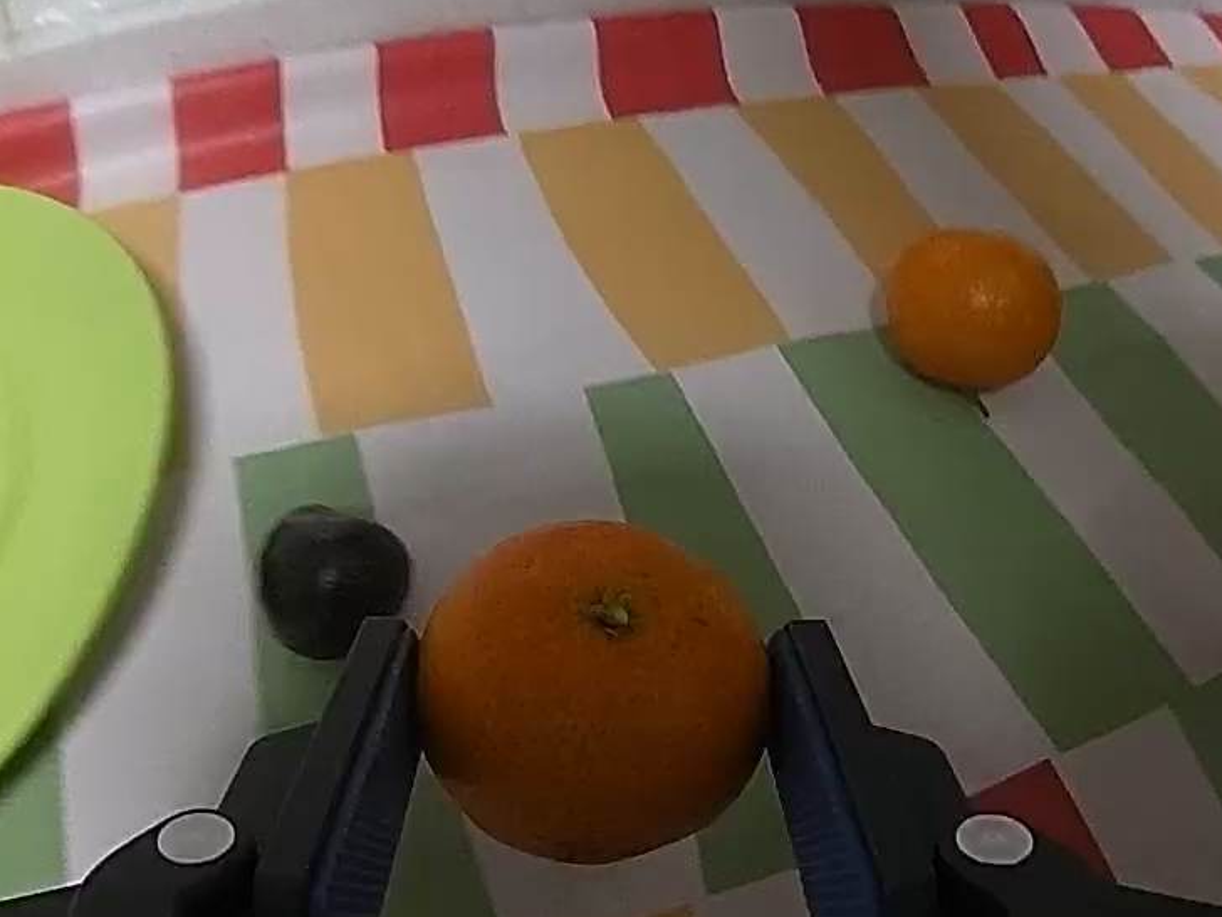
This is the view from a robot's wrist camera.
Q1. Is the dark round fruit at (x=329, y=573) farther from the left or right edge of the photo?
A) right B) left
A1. A) right

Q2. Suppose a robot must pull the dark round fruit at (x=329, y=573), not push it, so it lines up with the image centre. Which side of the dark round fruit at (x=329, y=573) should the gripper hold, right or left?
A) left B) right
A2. B) right

